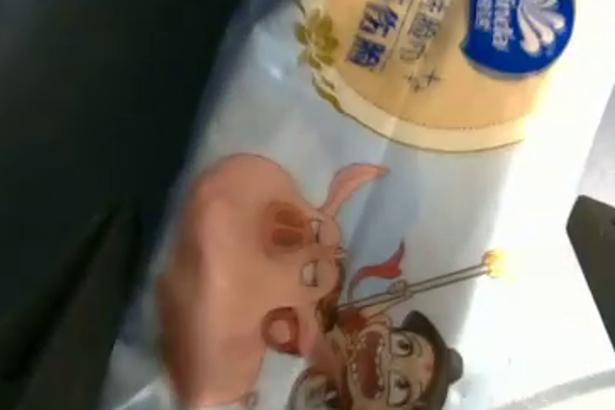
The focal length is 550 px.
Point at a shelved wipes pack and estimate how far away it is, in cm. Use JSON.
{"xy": [426, 39], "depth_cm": 10.6}
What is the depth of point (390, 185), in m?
0.105
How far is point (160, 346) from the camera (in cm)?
11.9
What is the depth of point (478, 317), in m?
0.099
